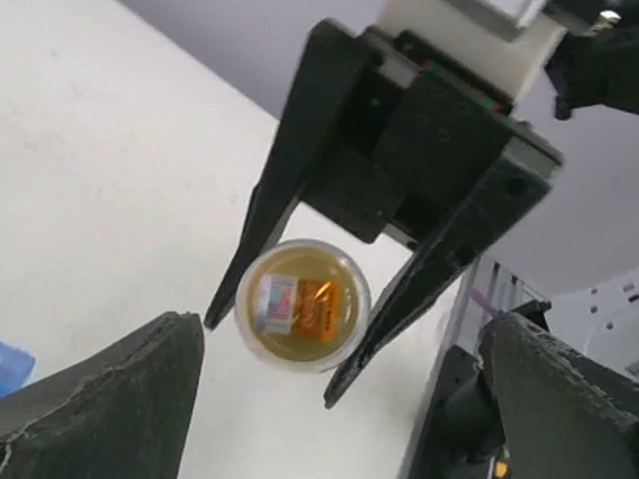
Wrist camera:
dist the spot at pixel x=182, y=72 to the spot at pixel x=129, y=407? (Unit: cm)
My estimate is 68.2 cm.
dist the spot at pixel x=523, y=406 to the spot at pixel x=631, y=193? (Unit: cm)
My estimate is 67.8 cm.
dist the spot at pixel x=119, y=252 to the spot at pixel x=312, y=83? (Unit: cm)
My estimate is 33.7 cm.
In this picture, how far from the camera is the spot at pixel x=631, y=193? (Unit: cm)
About 70.6 cm from the camera.
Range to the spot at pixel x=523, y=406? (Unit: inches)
Somewhere near 4.7 in.
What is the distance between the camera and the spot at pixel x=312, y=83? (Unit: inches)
I'd estimate 8.6 in.
